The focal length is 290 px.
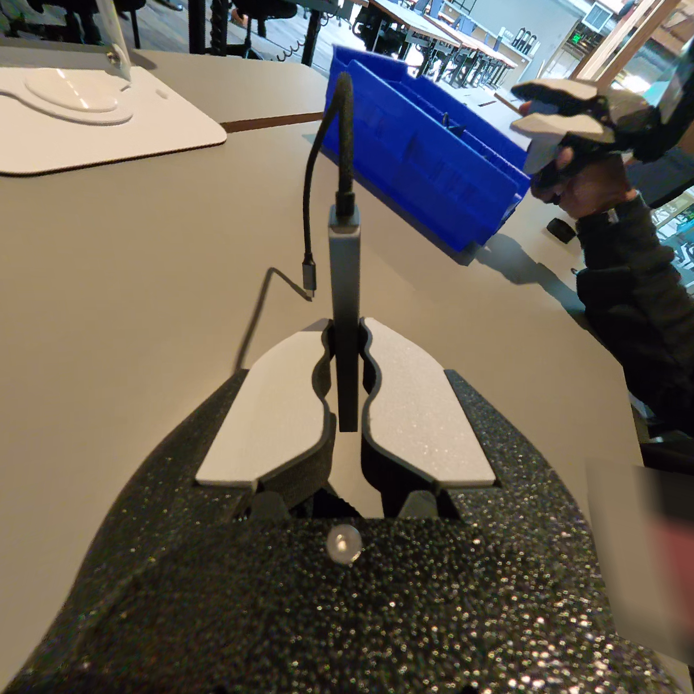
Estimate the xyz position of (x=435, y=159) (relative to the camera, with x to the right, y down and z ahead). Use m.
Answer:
(0.106, -0.225, 0.350)

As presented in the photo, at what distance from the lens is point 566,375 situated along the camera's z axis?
0.34 metres

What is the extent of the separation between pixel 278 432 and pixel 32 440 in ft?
0.46

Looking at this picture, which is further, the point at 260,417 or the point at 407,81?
the point at 407,81

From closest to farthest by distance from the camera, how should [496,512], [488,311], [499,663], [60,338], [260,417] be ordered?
[499,663], [496,512], [260,417], [60,338], [488,311]

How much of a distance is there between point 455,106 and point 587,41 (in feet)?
24.52

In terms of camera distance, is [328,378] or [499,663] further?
[328,378]

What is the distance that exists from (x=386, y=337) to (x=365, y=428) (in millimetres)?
46

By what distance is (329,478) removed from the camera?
0.17 meters

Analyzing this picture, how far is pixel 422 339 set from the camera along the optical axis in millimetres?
274

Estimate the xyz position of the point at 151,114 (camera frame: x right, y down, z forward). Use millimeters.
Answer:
(-200, -238, 298)

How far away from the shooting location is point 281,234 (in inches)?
11.00

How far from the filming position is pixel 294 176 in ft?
1.14

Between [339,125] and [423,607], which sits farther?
[339,125]

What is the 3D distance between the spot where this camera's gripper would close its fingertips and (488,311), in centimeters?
26.8

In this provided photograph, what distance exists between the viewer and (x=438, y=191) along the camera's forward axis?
1.213ft

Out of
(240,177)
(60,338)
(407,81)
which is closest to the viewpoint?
(60,338)

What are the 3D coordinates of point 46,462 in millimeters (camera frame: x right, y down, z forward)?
(-134, 52, 130)

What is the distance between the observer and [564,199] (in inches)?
15.08

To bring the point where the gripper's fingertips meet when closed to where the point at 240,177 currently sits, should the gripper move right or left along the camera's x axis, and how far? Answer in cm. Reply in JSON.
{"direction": "left", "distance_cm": 11.1}

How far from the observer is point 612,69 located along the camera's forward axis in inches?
153.05

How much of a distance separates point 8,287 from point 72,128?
17.6 centimetres

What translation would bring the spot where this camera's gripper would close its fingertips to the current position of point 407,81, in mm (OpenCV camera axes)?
(102, -435, 344)

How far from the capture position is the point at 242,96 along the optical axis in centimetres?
41.2

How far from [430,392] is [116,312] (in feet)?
0.63

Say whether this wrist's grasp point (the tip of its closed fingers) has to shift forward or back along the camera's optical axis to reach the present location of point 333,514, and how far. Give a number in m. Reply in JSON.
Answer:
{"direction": "forward", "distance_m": 0.019}
